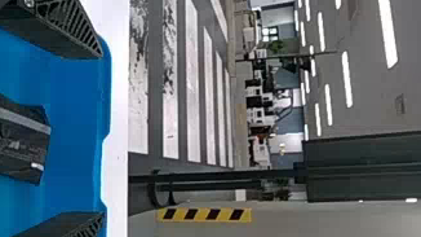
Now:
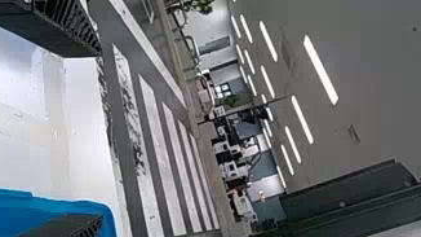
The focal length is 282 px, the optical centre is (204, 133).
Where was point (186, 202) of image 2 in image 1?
[206, 133]
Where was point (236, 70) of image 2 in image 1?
[290, 14]
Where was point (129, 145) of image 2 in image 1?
[161, 60]
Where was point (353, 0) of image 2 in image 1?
out of view
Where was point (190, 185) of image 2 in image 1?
[214, 119]
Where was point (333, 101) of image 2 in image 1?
[390, 64]
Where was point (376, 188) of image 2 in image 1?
[413, 154]
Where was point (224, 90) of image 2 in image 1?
[271, 33]
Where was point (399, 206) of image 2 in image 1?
out of view
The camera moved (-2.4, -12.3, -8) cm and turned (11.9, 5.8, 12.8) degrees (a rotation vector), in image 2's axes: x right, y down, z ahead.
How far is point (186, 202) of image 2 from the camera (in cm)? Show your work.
Match in image 1: (206, 133)
Lens distortion: small
Without the rotation = (206, 133) rotated by (-11.9, -5.8, -12.8) degrees = (184, 195)
Parallax in y = 195 - 202 = -7 px, too small to triangulate
Depth ~ 421.8 cm
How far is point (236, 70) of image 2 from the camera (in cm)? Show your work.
Match in image 1: (290, 14)
Lens distortion: small
Without the rotation = (290, 14) rotated by (-11.9, -5.8, -12.8) degrees = (236, 68)
Parallax in y = 68 - 70 = -2 px, too small to triangulate
Depth ~ 743.7 cm
